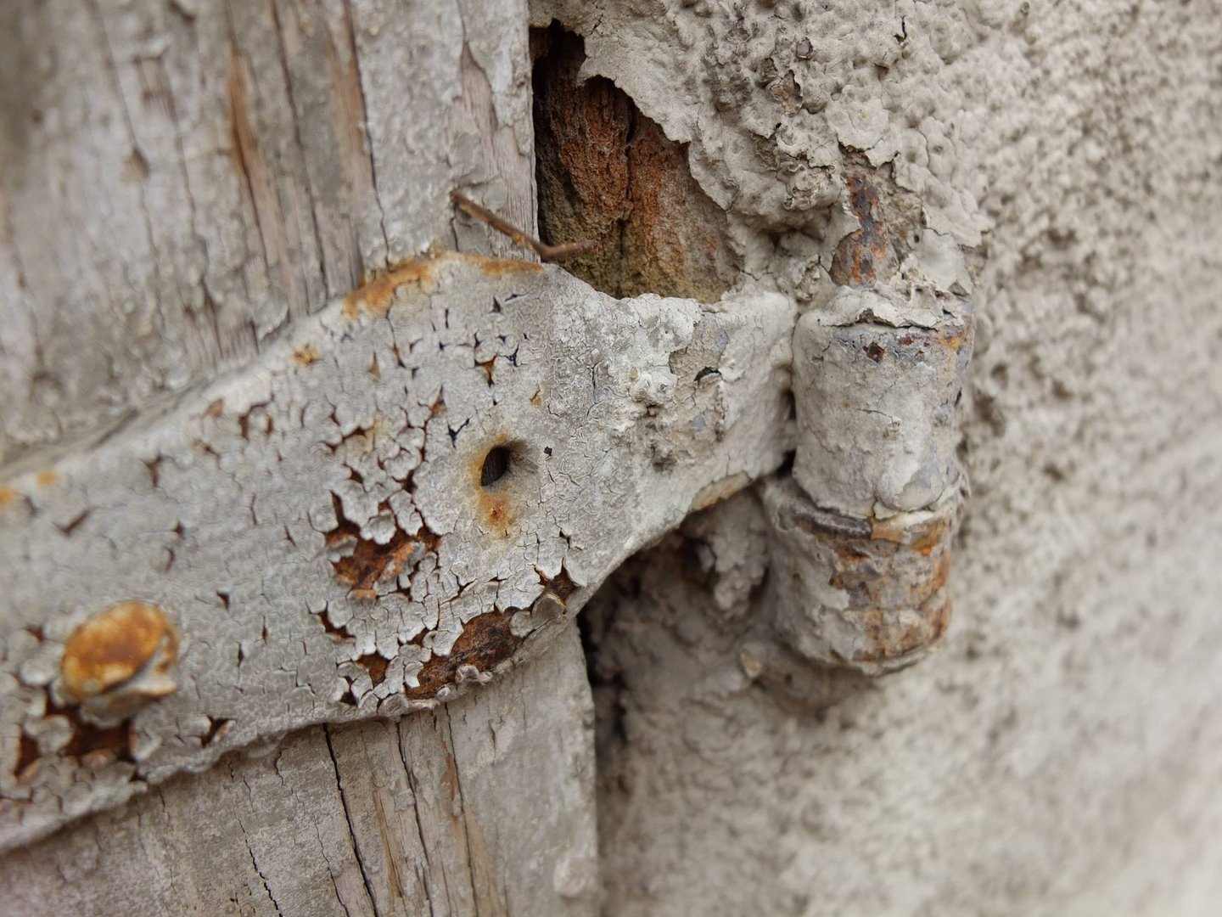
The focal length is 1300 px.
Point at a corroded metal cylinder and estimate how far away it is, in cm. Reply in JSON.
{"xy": [879, 402], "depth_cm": 21.3}
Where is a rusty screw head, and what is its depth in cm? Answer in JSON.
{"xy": [119, 661], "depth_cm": 16.8}
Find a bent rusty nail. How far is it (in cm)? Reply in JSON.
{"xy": [519, 233], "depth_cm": 19.0}
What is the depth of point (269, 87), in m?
0.169
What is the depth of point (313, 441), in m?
0.177
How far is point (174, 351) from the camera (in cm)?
17.3
